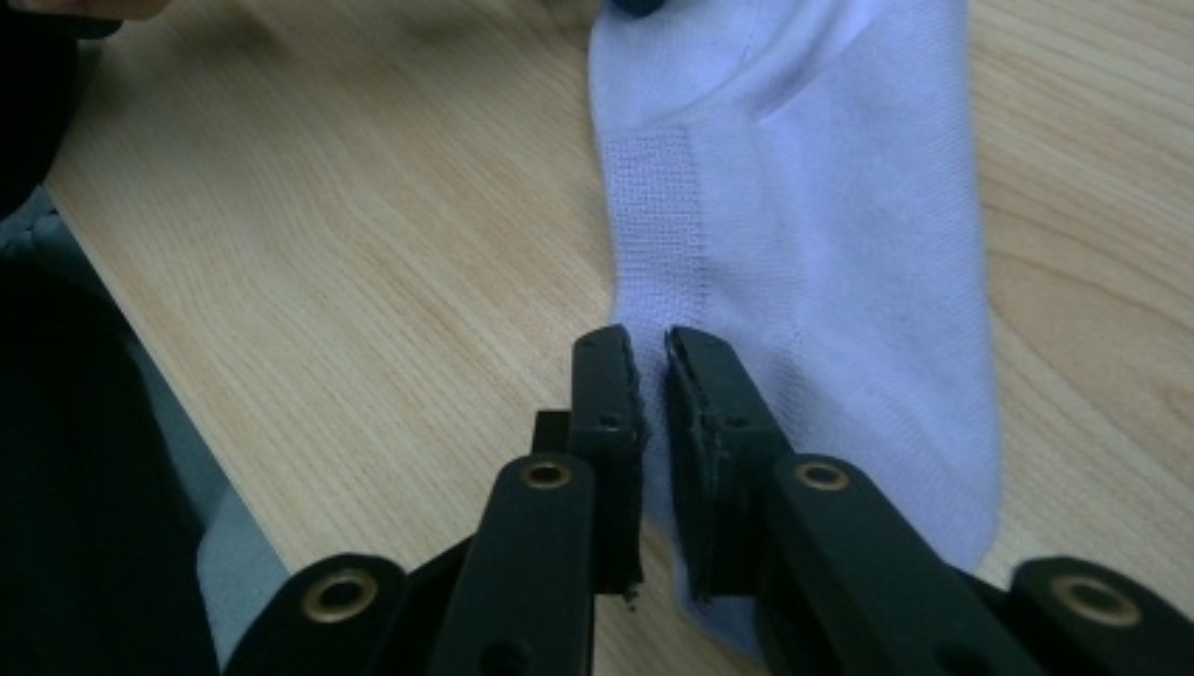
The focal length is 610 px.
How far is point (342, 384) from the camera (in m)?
0.125
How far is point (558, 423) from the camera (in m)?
0.084
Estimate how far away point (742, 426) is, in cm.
7.2
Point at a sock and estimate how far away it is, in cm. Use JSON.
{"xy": [781, 108], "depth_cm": 10.9}
